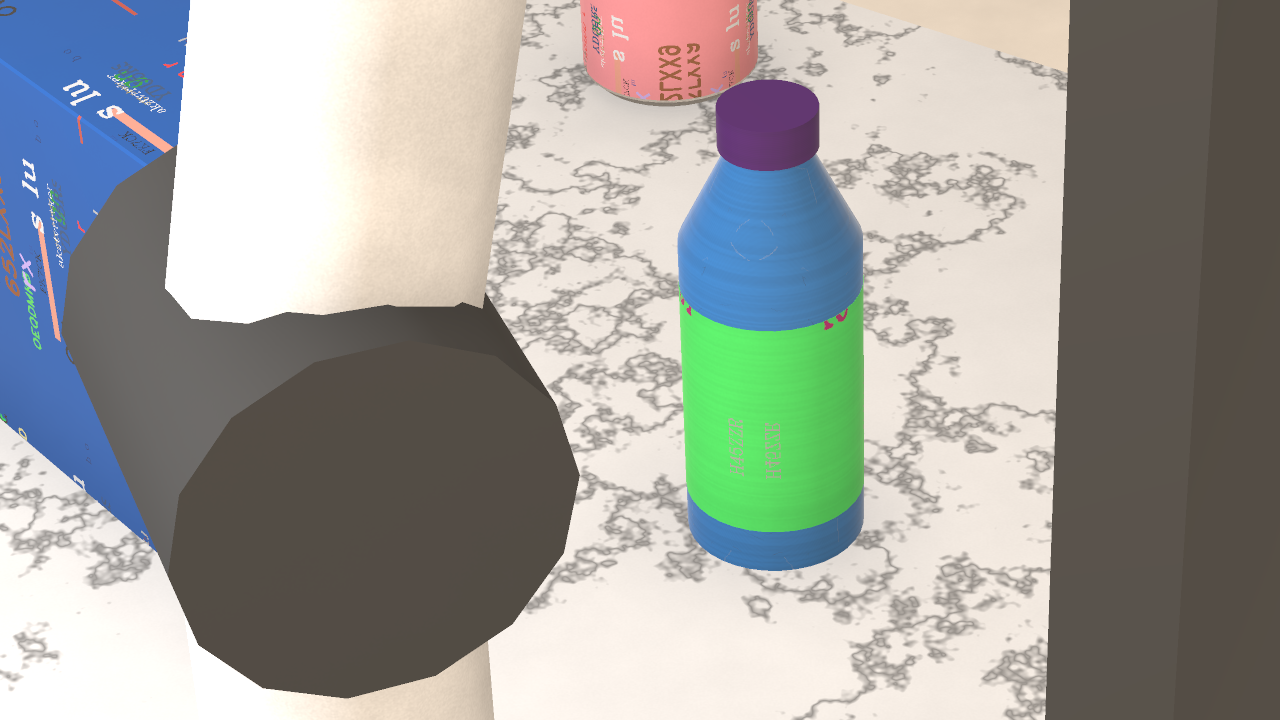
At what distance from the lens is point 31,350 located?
44.06 inches

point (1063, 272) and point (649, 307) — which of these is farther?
point (649, 307)

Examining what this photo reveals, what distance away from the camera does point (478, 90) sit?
777 millimetres

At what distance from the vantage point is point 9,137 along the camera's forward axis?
1.066 metres

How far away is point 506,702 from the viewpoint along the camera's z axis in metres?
1.037

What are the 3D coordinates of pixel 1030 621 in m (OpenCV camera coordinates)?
(0.117, 0.078, 1.058)

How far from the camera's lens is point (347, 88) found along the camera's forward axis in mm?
762

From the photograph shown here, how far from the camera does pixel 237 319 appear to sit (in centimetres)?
79.7

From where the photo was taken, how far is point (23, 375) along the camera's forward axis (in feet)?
3.717

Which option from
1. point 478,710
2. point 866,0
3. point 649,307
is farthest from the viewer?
point 866,0

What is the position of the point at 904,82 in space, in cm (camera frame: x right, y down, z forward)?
(9.9, -10.4, 132.3)

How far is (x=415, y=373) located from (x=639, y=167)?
1.647ft

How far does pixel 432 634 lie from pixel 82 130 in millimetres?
259

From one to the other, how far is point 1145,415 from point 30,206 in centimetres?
66.9

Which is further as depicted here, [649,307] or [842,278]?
[649,307]

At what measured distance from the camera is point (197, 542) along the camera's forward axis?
2.590 ft

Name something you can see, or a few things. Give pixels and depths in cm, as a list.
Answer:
- bottle [772,340]: 103.4 cm

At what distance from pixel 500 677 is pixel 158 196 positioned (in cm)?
25.2
